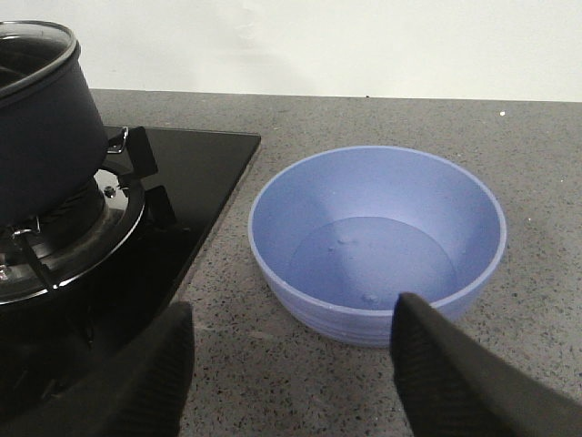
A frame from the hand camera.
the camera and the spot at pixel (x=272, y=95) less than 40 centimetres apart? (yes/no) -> No.
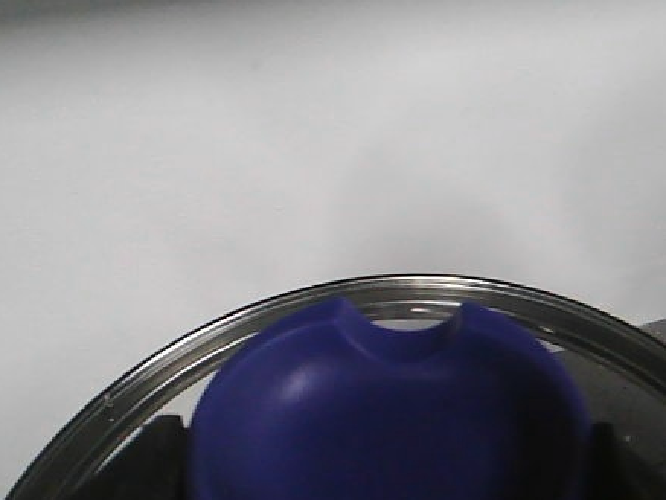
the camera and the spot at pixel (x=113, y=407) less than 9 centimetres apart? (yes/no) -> No.
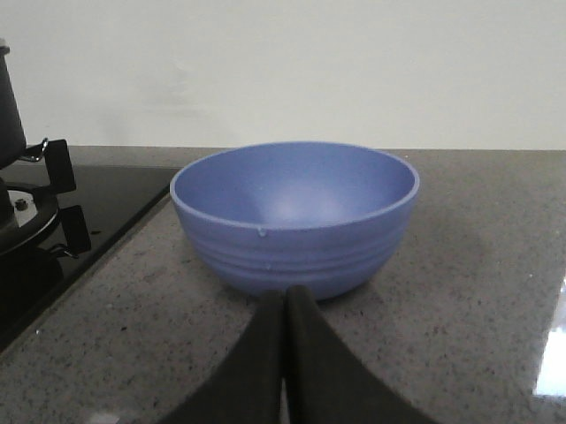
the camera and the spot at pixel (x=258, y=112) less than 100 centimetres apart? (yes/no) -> Yes.
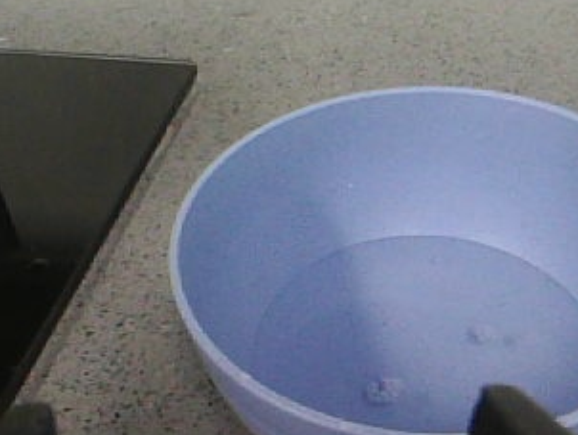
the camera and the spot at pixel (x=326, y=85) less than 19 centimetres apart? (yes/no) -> No.
